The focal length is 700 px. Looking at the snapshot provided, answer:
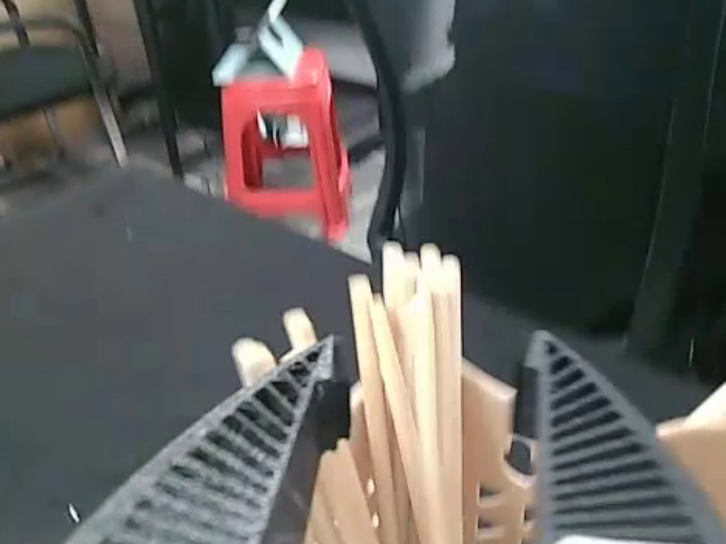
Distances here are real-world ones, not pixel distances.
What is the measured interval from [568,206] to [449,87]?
167 mm

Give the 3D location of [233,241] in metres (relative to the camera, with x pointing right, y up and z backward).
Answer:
(-0.096, 0.023, -0.530)

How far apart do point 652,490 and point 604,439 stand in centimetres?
1.0

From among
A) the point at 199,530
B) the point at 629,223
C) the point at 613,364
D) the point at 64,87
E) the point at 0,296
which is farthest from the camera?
the point at 64,87

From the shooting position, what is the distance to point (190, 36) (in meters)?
1.796

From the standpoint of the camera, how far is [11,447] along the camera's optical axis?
0.397m

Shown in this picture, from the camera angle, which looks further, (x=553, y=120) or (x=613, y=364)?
(x=553, y=120)

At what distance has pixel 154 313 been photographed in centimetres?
47.3

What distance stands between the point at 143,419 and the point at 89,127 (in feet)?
5.918

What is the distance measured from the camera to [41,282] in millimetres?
512

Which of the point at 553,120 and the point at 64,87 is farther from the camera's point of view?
the point at 64,87

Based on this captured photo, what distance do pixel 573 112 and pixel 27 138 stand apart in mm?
1736

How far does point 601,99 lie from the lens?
59.8 cm

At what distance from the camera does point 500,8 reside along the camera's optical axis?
596mm

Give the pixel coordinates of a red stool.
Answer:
(286, 127)

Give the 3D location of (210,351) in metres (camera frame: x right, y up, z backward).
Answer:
(-0.093, -0.048, -0.438)

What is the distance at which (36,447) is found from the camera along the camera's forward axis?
395mm

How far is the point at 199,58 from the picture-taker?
72.29 inches

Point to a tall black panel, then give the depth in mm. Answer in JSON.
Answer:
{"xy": [579, 104], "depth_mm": 612}
